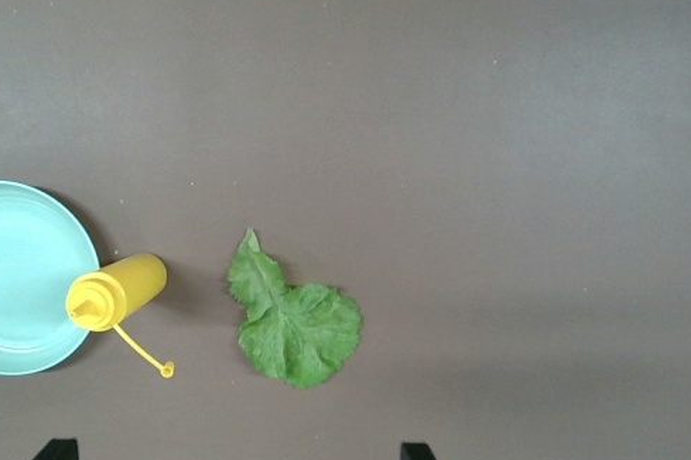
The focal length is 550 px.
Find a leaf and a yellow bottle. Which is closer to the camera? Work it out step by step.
Leaf: pixel (300, 332), depth ≈ 55.8 cm
Yellow bottle: pixel (105, 295), depth ≈ 41.4 cm
Compare the depths: 41.4 < 55.8
Closer: yellow bottle
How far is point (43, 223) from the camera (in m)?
0.55
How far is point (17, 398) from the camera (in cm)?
58.9
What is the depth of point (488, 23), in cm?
51.7
